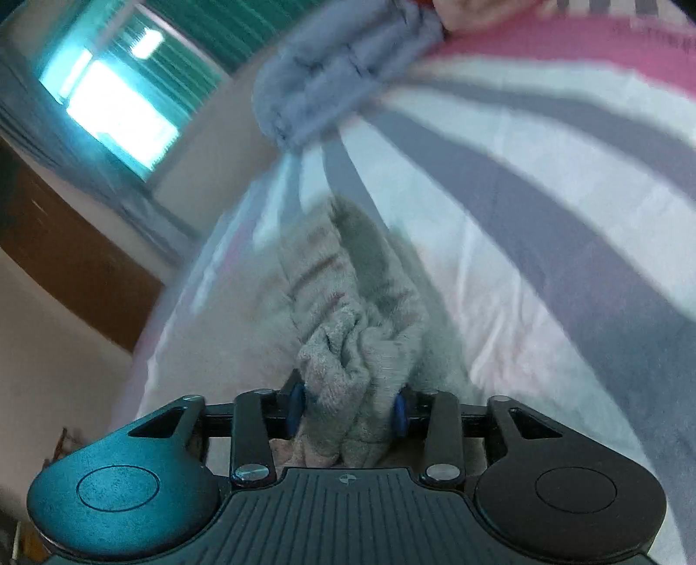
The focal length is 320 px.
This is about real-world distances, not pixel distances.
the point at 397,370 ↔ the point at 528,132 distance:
22.0 cm
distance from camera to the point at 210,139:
145.3 cm
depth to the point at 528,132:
20.4 cm
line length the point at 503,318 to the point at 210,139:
176.9 cm
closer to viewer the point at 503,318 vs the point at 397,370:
the point at 397,370
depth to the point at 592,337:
10.5 cm
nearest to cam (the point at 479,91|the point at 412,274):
the point at 412,274
